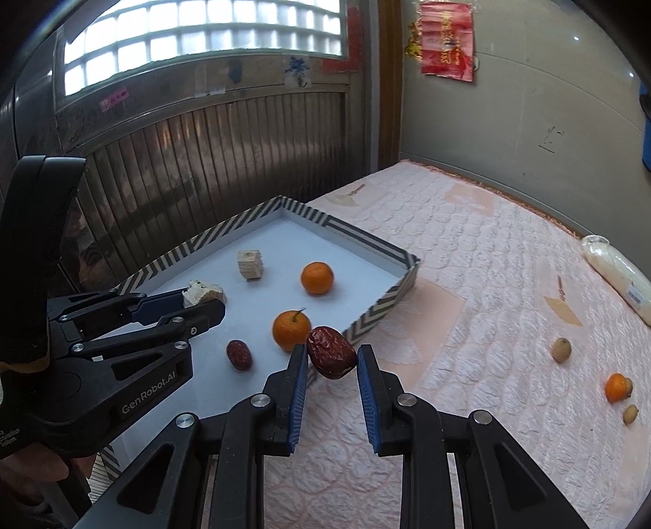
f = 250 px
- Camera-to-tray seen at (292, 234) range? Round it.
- 33 cm
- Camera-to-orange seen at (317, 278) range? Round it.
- 23 cm
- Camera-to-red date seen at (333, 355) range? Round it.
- 11 cm
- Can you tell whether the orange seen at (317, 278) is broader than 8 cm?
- No
